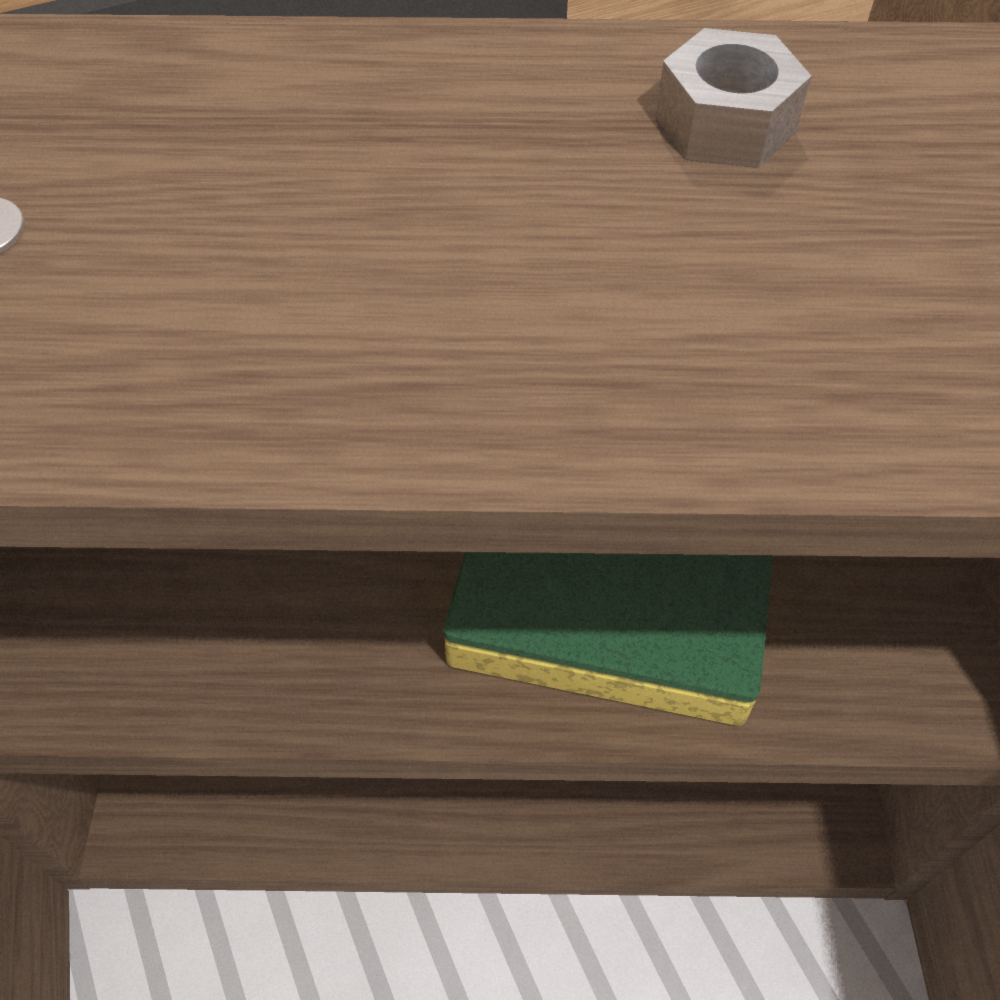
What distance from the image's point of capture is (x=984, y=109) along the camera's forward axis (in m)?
0.291

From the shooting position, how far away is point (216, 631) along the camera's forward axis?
0.356 metres

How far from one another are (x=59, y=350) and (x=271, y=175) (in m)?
0.072

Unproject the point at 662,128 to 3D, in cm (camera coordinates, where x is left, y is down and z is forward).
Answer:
(-4.3, -9.8, 28.6)

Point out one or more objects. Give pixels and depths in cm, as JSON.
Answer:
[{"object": "nut", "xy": [727, 115], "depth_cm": 26.6}]

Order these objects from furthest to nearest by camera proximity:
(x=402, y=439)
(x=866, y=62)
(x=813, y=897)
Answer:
(x=813, y=897)
(x=866, y=62)
(x=402, y=439)

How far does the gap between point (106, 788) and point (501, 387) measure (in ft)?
1.061

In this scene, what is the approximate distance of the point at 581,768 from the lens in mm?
335

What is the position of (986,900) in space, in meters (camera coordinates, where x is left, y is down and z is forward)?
(-0.171, 0.140, 0.380)

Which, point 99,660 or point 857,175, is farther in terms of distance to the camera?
point 99,660

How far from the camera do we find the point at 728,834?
456mm

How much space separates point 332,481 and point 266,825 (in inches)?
11.15

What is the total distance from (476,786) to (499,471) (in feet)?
0.910

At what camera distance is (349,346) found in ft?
0.795

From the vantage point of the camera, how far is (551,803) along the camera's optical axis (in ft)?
1.522

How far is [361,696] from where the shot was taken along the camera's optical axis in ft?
1.125

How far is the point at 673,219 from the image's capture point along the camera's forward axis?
26.6 centimetres

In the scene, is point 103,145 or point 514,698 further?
point 514,698
